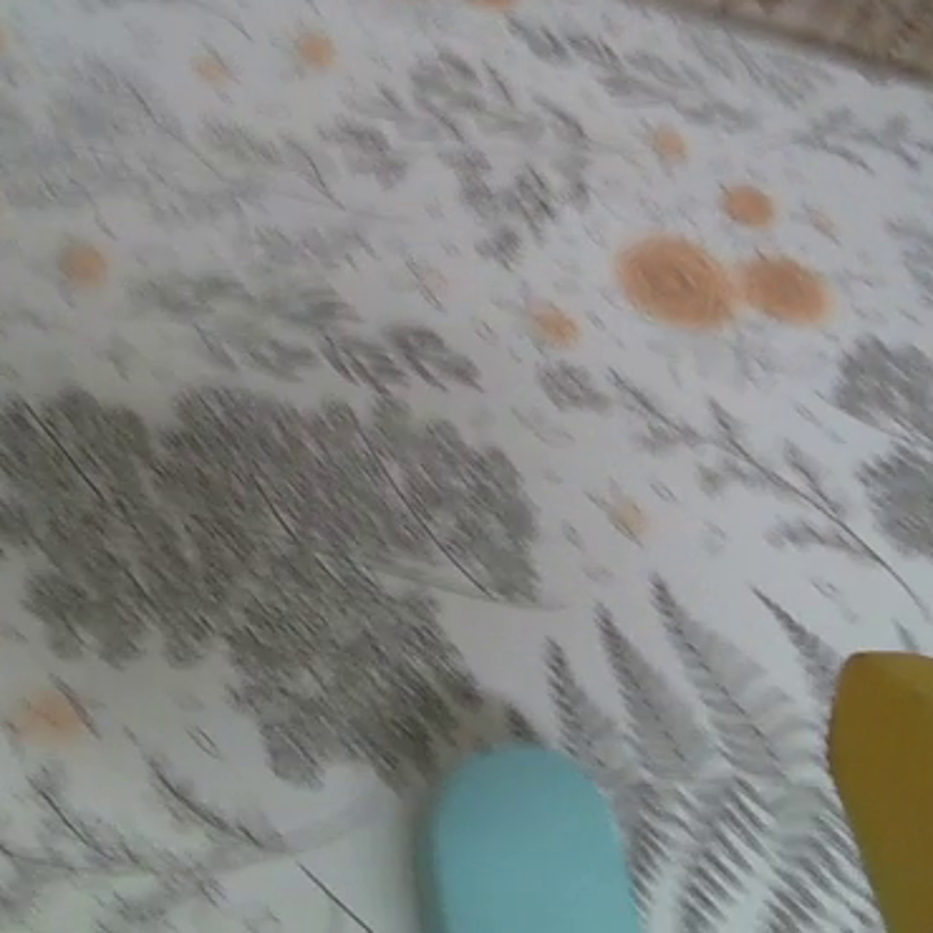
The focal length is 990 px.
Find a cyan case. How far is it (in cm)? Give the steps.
Position in the image: (528, 856)
Endpoints: (419, 847), (624, 847)
Apparent size = 624 − 419 = 205 px
True size ≈ 4.3 cm
Depth = focal length × true size / apparent size = 990 × 4.3 / 205 = 20.8 cm
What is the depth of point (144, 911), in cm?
20.4
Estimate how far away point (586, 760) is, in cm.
23.8
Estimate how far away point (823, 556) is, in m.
0.283
